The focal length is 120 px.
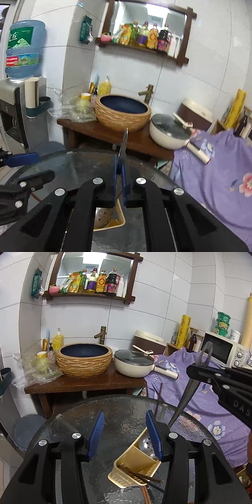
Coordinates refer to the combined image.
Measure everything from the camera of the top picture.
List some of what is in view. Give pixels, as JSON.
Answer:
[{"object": "water dispenser", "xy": [20, 107]}]

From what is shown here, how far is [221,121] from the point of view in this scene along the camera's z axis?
944 millimetres

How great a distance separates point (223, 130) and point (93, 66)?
129.7cm

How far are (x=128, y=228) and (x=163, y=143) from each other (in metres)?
0.512

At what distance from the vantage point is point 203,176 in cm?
57.9

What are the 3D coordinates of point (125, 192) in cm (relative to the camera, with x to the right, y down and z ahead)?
(0.0, 4.6, 7.6)

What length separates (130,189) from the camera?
0.255ft

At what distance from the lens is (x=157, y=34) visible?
28.16 inches

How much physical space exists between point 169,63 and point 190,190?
3.091 feet

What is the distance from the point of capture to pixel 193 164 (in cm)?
64.5

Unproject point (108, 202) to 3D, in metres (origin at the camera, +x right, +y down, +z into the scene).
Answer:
(-0.010, 0.048, 0.066)

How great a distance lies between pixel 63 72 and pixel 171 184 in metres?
0.883

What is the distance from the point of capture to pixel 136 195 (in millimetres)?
73

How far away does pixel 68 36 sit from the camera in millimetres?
541

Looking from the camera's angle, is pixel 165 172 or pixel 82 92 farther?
pixel 82 92

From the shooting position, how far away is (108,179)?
0.086 meters

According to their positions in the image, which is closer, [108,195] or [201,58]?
[108,195]

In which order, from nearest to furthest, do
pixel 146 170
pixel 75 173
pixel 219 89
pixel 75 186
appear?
pixel 75 186 < pixel 75 173 < pixel 146 170 < pixel 219 89
